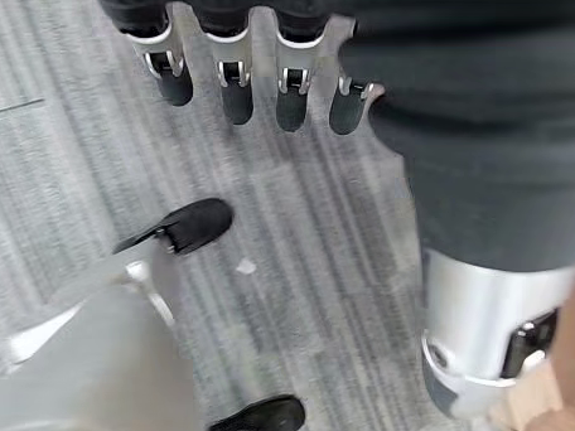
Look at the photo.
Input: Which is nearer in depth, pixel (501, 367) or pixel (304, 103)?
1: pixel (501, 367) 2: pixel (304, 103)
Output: 1
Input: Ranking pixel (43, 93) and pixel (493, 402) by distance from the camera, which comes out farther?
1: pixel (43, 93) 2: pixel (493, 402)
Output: 1
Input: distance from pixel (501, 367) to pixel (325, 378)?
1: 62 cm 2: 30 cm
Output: 1
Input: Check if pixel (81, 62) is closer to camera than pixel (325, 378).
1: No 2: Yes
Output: 2
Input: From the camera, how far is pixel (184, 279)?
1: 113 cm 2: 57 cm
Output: 2
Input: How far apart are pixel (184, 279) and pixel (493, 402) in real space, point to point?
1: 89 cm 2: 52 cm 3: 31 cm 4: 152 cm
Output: 2
